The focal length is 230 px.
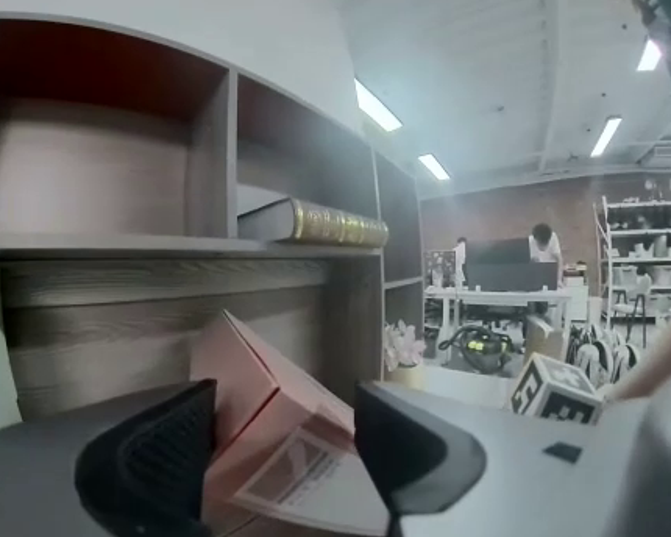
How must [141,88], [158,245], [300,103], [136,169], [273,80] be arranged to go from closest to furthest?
[158,245], [141,88], [136,169], [300,103], [273,80]

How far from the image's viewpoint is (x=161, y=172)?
0.253m

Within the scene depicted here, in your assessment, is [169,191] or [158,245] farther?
[169,191]

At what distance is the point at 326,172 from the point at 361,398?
1.617ft

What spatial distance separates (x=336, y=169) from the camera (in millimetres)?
498

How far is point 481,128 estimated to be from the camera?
9.492 ft

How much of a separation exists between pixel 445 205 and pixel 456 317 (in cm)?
273.8

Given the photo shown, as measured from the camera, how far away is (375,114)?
2017 millimetres

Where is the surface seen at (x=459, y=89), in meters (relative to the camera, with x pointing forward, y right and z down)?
(2.177, 1.450, -1.923)

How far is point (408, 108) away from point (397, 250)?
274.7cm

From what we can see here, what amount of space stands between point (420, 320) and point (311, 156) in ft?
1.667

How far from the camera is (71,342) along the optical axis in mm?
156

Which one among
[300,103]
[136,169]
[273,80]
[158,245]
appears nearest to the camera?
[158,245]

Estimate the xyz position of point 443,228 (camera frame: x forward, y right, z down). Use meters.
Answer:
(4.427, 2.073, -0.744)

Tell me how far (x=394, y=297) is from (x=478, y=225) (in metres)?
4.189

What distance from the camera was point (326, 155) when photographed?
0.460 metres

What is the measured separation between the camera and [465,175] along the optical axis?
420.4 centimetres

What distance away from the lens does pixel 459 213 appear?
4266 millimetres

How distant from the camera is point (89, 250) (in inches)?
4.56

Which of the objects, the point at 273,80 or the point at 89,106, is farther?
the point at 273,80

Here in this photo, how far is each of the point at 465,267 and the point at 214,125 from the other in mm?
2562

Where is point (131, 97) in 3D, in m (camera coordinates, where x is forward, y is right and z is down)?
(0.187, -0.243, -0.223)

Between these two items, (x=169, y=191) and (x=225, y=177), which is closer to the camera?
(x=225, y=177)
